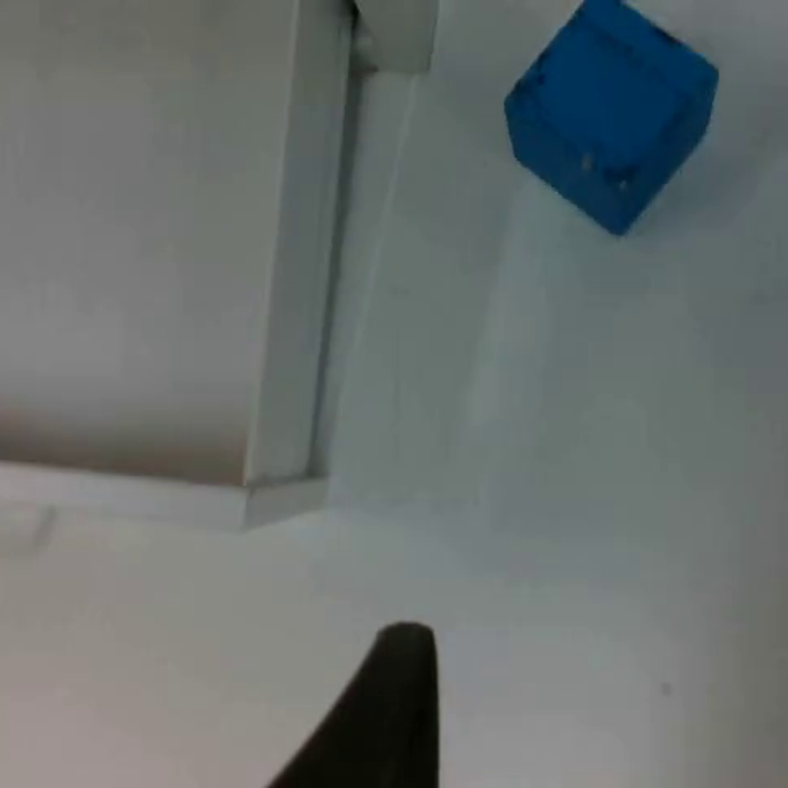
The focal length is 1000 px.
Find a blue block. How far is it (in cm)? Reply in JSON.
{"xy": [609, 114], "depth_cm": 30.7}
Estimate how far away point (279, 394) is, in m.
0.311
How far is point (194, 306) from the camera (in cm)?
36.9
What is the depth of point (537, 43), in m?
0.367
